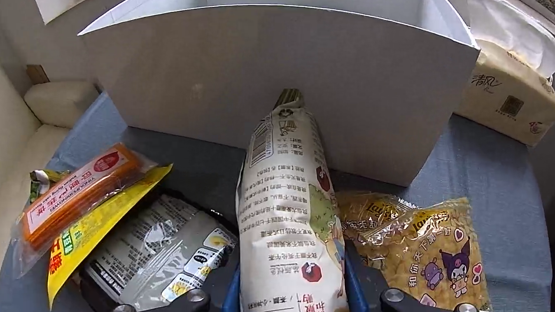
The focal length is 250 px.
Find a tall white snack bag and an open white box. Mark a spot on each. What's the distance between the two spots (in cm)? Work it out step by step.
Tall white snack bag: pixel (289, 227), depth ~ 9.3 cm
Open white box: pixel (281, 71), depth ~ 12.8 cm
Difference in the image plane ~ 7.7 cm
Depth difference = 12.8 - 9.3 = 3.5 cm
Total distance = sqrt(difference in the image plane**2 + depth difference**2) = sqrt(7.7**2 + 3.5**2) = 8.5 cm
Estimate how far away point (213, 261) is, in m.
0.117
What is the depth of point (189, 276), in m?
0.110
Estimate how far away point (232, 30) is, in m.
0.112
